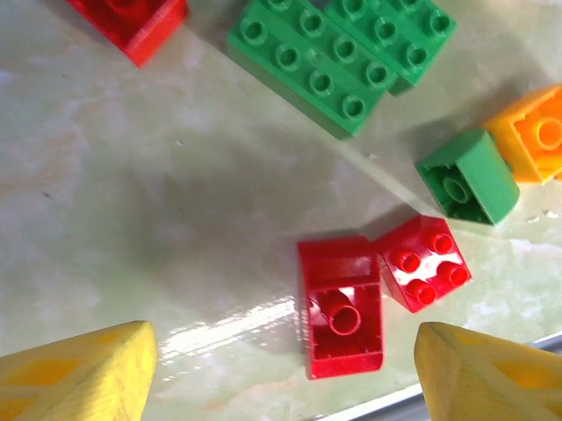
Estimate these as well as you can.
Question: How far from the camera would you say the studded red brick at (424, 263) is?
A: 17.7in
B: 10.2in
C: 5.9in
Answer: C

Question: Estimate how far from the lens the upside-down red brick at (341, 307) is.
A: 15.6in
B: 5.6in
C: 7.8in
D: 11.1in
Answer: B

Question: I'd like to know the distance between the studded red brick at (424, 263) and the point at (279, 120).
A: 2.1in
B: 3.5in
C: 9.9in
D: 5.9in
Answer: B

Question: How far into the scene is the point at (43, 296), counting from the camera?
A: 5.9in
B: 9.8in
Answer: A

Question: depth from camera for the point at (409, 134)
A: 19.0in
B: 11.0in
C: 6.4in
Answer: C

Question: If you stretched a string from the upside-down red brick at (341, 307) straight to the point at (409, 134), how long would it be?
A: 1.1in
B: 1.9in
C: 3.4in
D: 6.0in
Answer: C

